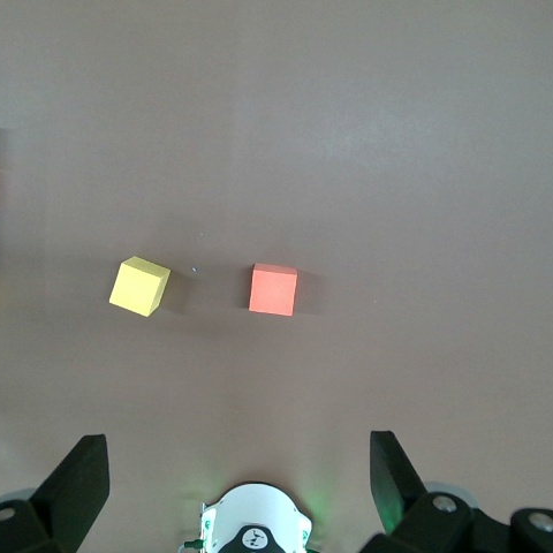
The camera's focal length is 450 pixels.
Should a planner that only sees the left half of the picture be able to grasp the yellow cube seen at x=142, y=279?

yes

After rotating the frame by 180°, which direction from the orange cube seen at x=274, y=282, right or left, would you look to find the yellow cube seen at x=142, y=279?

right

